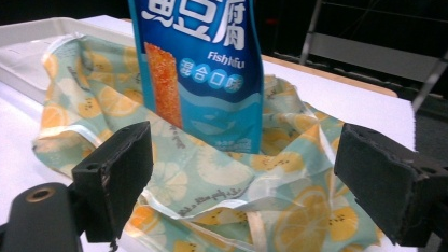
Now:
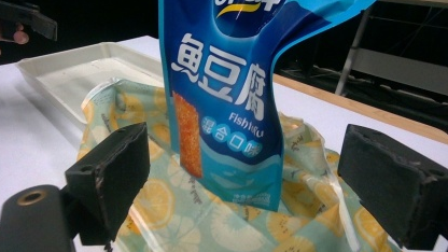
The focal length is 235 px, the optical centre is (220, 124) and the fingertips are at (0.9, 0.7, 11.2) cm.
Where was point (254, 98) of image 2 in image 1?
[234, 29]
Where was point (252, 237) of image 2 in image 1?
[239, 170]
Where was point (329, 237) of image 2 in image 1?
[312, 150]
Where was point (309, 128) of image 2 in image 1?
[281, 81]
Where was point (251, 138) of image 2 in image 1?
[232, 73]
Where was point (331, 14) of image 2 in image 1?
out of view
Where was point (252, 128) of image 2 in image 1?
[232, 62]
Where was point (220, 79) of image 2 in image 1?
[197, 17]
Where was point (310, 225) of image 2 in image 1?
[295, 142]
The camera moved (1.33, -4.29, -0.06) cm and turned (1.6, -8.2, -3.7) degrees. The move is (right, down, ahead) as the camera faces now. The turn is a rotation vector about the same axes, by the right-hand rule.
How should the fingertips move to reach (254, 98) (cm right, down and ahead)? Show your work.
Same point in image 1: (234, 29)
Lens distortion: small
With the camera's turn undone = (234, 29) rotated by (-1.6, 8.2, 3.7) degrees = (274, 37)
Disparity in y = 37 - 98 = -61 px
Pixels from centre = 37 - 124 = -87 px
Depth = (focal length × move down - pixels from centre × move ahead) / disparity = (235 × (-4.29) - (-87) × (-0.06)) / (-61) = (-1008.15 - 5.22) / (-61) = -1013.37 / (-61) = 16.6 cm
Right of the camera = (x - centre x) × depth / focal length = (254 - 220) × 16.6 / 235 = 2.4 cm
Down from the camera = (y - centre y) × depth / focal length = (98 - 124) × 16.6 / 235 = -1.8 cm
From the fingertips = (right, down, depth) - fingertips = (2.4, -1.8, 16.6) - (0.9, 0.7, 11.2) = (1.5, -2.5, 5.4) cm
Between the fingers? no
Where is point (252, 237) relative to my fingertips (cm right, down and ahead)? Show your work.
Same point in image 1: (239, 170)
Lens distortion: small
With the camera's turn undone = (239, 170) rotated by (-1.6, 8.2, 3.7) degrees = (270, 180)
Disparity in y = 180 - 237 = -57 px
Pixels from centre = 180 - 124 = 56 px
Depth = (focal length × move down - pixels from centre × move ahead) / disparity = (235 × (-4.29) - 56 × (-0.06)) / (-57) = (-1008.15 - (-3.36)) / (-57) = -1004.79 / (-57) = 17.6 cm
Right of the camera = (x - centre x) × depth / focal length = (252 - 220) × 17.6 / 235 = 2.4 cm
Down from the camera = (y - centre y) × depth / focal length = (237 - 124) × 17.6 / 235 = 8.5 cm
From the fingertips = (right, down, depth) - fingertips = (2.4, 8.5, 17.6) - (0.9, 0.7, 11.2) = (1.5, 7.8, 6.4) cm
Between the fingers? no
